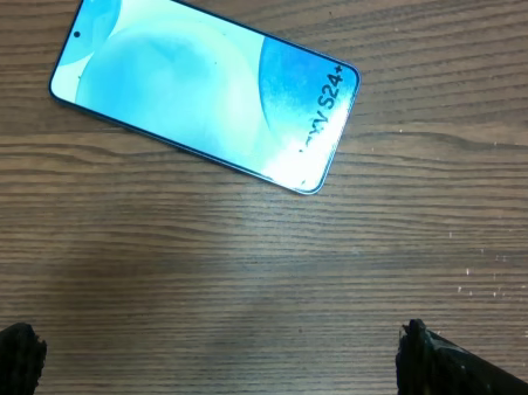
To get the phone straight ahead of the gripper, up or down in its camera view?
up
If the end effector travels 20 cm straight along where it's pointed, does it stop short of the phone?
No.
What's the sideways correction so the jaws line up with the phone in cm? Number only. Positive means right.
-0.8
